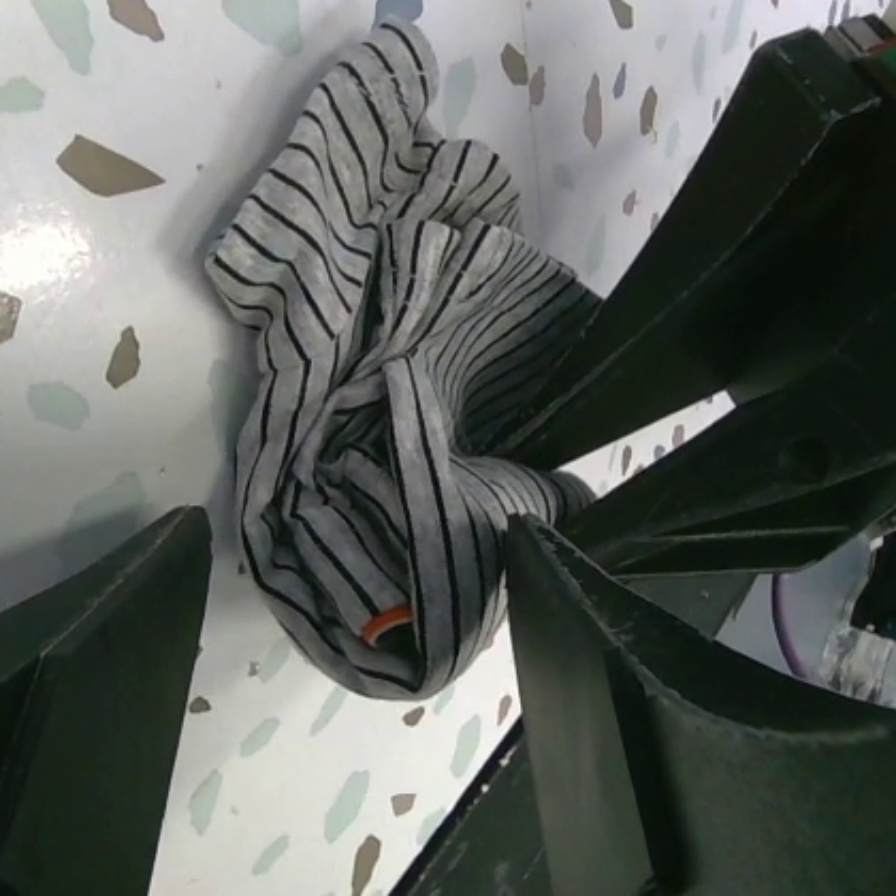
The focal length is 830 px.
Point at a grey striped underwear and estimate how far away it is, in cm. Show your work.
Location: (404, 314)
Endpoints: (371, 32), (451, 678)
Size in the image = √((451 − 371)² + (678 − 32)²) = 651 px
Physical size ≈ 12.4 cm
Depth = focal length × physical size / size in the image = 830 × 12.4 / 651 = 15.8 cm
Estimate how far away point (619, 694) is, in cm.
7.5
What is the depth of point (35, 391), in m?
0.129
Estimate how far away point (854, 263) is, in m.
0.152
